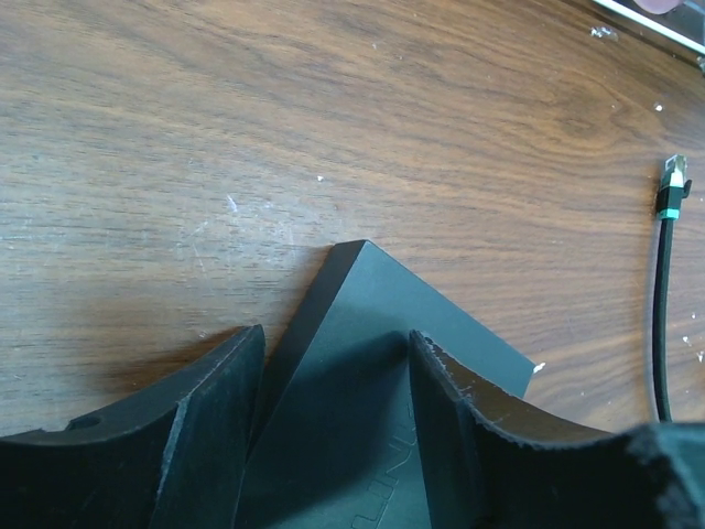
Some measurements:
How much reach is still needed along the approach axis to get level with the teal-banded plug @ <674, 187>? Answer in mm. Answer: 139 mm.
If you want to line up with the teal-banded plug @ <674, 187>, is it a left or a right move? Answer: Right.
